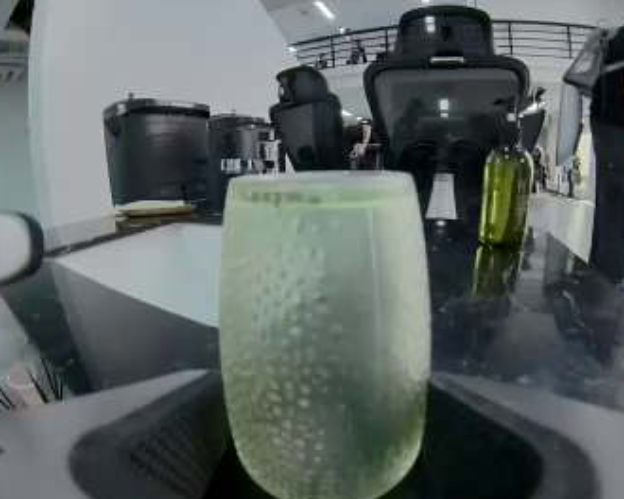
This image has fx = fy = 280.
Can you tell how far point (x=318, y=339) is from the camera?
A. 3 cm B. 2 cm C. 6 cm
Answer: C
How far does point (x=346, y=356) lie from the point of view of this shot?
A. 6 cm B. 10 cm
Answer: A
Checking: how far is point (x=286, y=358) from my camera right now?
A. 12 cm B. 7 cm
Answer: B
Looking at this photo, what's the depth of point (x=288, y=254)?
A. 6 cm B. 10 cm
Answer: A
What's the z-distance of point (x=333, y=358) from the camera?
A. 2 cm B. 6 cm C. 1 cm D. 4 cm
Answer: B
What is the depth value of point (x=316, y=188)?
A. 6 cm B. 13 cm
Answer: A
Estimate, in the real 3D scene, the distance from point (x=288, y=254) to point (x=346, y=356).
A. 4 cm B. 3 cm
Answer: B
